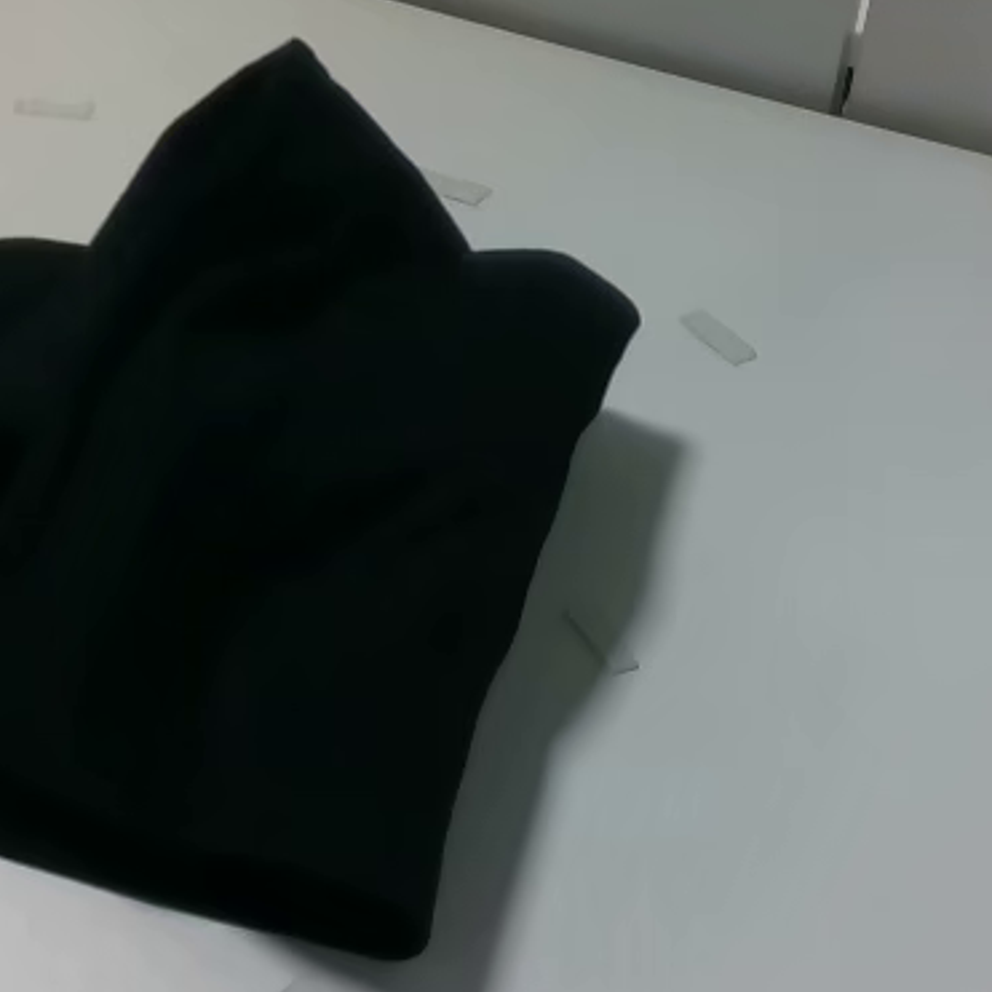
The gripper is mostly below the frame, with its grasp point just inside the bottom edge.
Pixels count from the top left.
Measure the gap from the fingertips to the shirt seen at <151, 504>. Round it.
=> 33 cm from the fingertips.
